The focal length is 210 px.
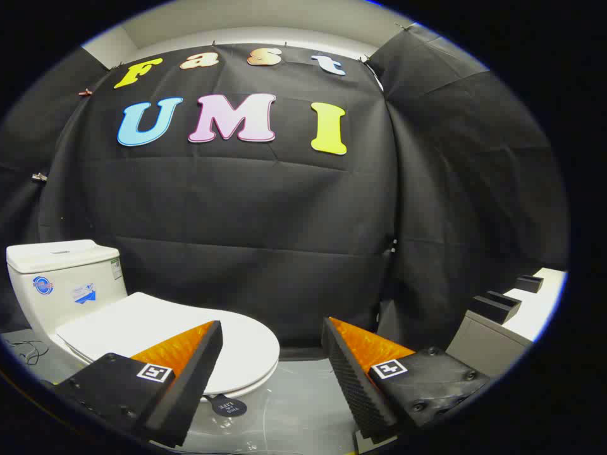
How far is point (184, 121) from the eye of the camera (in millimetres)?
686

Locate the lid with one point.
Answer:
(160, 325)

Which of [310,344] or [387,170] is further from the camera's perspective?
[387,170]

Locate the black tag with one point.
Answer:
(229, 405)

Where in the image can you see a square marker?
[153,372]

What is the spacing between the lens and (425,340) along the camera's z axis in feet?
2.01

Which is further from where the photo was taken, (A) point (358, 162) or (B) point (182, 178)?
(A) point (358, 162)

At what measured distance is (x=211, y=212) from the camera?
0.71 m

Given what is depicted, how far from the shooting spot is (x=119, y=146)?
0.59 meters

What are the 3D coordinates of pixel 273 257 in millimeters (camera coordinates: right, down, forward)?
(-112, 130, 771)

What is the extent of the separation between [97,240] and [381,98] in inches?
66.61

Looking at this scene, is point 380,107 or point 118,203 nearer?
point 118,203

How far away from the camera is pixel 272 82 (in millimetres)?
779

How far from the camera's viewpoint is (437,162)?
71.2 cm

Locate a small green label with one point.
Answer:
(117, 267)

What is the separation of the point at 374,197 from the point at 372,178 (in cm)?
9.9

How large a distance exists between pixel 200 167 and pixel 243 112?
346 mm

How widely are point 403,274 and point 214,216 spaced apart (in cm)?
82.9

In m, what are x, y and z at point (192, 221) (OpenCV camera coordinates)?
(-0.409, -0.029, 0.691)

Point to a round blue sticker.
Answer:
(42, 285)

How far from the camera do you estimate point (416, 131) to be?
80.0cm

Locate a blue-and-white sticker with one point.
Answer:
(85, 294)

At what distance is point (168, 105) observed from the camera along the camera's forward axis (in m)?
0.66
